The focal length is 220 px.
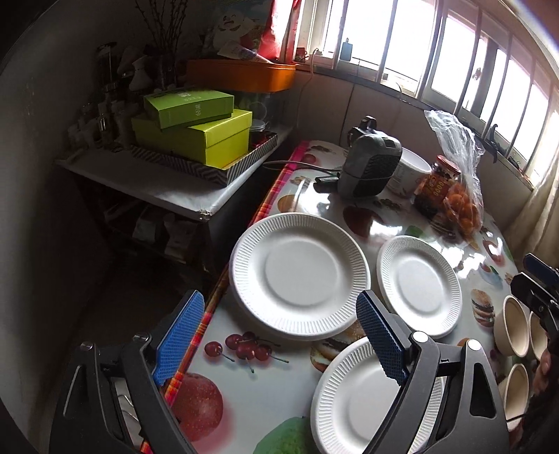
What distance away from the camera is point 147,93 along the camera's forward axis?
0.506 meters

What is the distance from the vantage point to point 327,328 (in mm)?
211

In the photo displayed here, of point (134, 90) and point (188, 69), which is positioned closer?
point (188, 69)

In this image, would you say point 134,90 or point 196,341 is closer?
point 196,341

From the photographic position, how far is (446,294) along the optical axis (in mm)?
258

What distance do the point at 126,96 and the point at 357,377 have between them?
932 millimetres

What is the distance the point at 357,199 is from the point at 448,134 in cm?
30.0

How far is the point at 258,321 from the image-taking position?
211mm

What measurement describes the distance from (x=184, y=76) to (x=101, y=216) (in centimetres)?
59.4

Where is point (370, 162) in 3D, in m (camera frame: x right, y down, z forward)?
(0.151, -0.116, 0.313)

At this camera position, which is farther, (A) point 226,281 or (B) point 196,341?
(A) point 226,281

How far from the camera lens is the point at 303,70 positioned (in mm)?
511

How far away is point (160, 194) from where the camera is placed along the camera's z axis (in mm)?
352

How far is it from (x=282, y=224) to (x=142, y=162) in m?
0.394

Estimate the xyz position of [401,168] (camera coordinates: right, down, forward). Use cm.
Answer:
(26.8, -14.4, 39.5)

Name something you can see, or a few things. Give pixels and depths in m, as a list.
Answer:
- heater [370,168]: 0.322 m
- table [266,391]: 0.170 m

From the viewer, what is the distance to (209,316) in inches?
8.66

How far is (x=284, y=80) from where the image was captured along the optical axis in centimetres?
46.0
